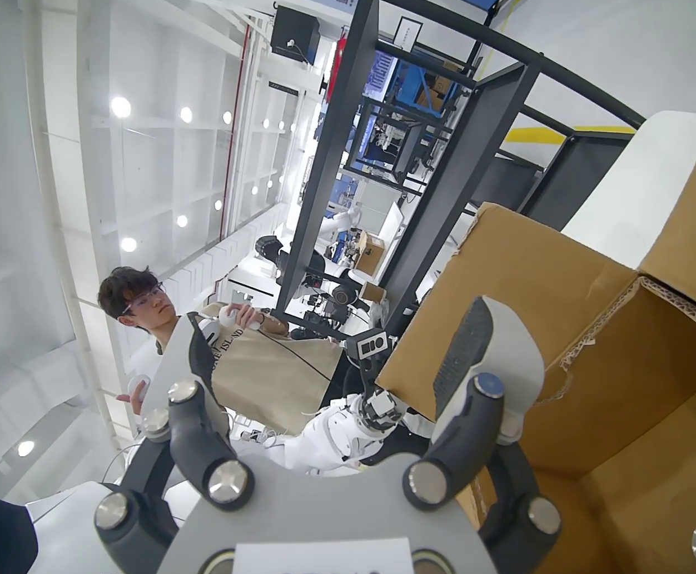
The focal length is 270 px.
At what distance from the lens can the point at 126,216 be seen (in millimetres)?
3435

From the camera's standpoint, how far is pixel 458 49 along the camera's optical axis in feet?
7.726

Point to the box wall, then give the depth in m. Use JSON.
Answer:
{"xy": [592, 326], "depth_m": 0.202}

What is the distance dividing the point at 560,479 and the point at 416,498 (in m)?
0.368

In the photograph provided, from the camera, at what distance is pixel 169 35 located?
9.796ft

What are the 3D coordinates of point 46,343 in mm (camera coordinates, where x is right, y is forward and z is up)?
(-3688, 3011, -694)

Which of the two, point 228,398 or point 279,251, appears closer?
point 228,398

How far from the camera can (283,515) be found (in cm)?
5.2

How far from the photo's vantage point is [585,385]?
0.226 meters

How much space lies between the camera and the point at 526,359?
0.247 feet

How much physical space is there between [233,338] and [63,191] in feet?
11.241

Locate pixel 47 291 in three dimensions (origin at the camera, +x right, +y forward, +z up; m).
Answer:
(-3.510, 2.880, -0.059)

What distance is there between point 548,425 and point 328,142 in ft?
1.934

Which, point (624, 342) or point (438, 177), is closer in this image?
point (624, 342)

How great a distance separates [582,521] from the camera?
0.256 meters

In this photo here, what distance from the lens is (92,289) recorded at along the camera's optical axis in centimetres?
313.9

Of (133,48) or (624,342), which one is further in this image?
(133,48)

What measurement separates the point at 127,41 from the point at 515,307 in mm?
4402
